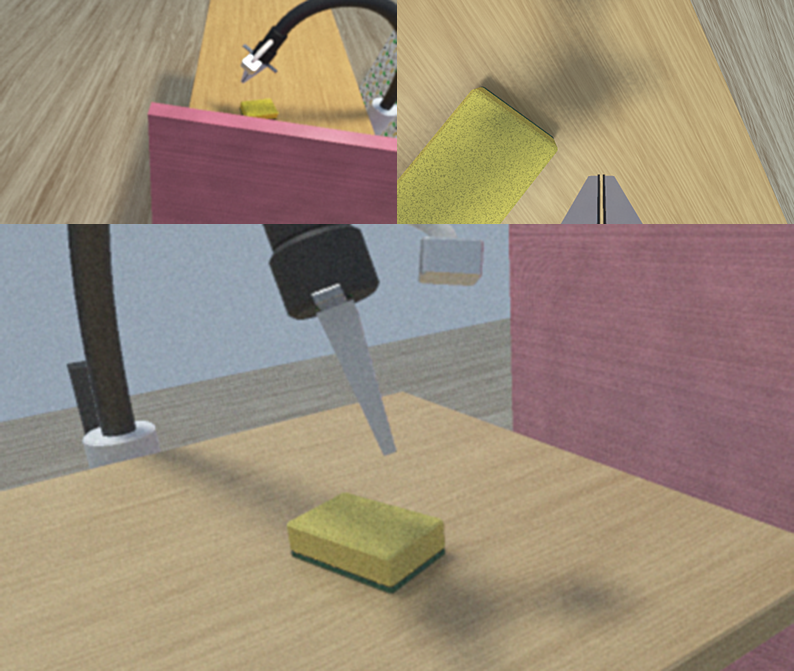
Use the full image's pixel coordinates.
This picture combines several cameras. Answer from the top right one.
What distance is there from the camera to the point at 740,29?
129.0 centimetres

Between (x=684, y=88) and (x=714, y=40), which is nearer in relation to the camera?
(x=684, y=88)

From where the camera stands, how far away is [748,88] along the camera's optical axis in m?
1.352

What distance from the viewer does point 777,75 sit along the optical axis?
1.388m

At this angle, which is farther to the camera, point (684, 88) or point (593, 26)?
point (684, 88)

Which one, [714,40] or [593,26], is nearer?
[593,26]

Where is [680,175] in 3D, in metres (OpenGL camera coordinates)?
(0.084, -0.063, -0.262)

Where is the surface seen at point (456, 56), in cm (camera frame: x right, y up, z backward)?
(-10.5, 4.2, -19.6)

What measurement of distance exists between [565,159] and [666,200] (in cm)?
11.2

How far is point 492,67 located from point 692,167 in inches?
8.17

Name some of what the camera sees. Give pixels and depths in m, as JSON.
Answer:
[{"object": "sponge", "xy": [469, 170], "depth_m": 0.179}]

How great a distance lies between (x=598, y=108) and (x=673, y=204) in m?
0.127

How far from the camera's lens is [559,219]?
0.236 m

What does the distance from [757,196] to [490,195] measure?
27.7cm

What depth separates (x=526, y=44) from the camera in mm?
207

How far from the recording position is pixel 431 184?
0.174m

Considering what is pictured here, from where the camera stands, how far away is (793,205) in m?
1.553

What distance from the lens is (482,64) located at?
201mm
